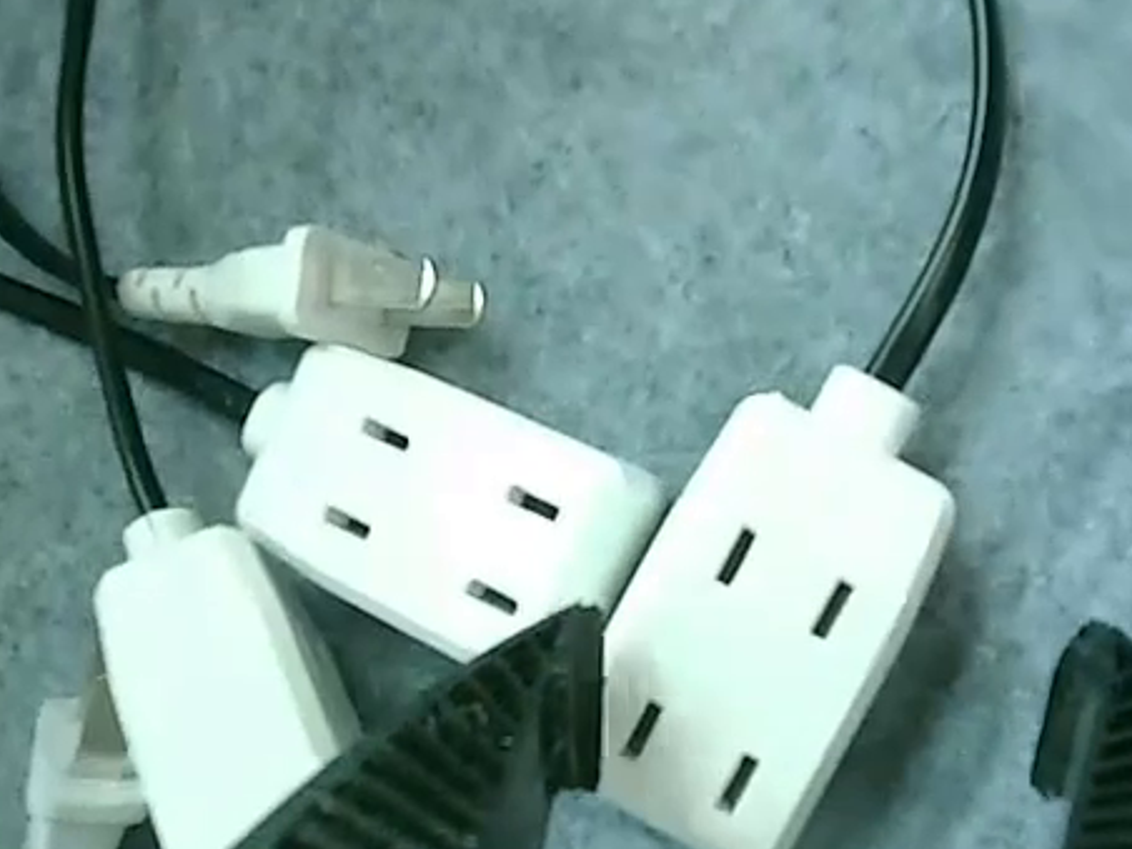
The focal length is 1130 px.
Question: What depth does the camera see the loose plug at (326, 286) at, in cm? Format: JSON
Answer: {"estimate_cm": 16.2}

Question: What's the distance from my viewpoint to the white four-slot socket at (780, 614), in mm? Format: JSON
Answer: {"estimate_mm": 142}

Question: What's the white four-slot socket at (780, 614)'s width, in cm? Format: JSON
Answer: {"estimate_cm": 3.4}

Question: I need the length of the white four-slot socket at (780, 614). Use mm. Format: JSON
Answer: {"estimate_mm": 63}

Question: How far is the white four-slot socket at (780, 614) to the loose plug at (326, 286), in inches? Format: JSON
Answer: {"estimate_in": 3.1}

